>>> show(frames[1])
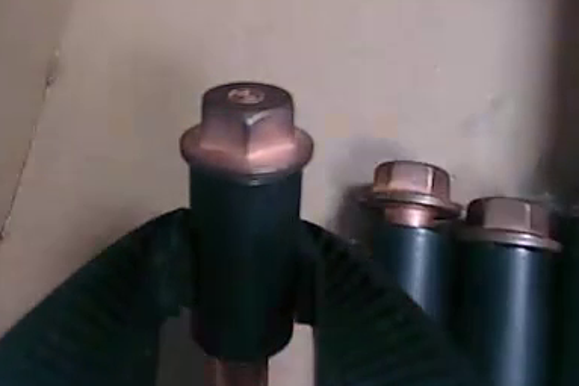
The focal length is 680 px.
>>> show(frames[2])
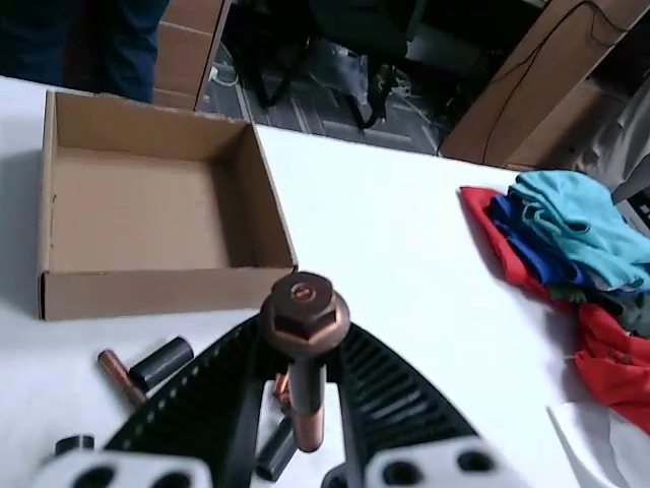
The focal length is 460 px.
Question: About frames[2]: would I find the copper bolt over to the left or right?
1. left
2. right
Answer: 1

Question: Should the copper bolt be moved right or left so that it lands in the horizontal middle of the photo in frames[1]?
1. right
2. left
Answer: 2

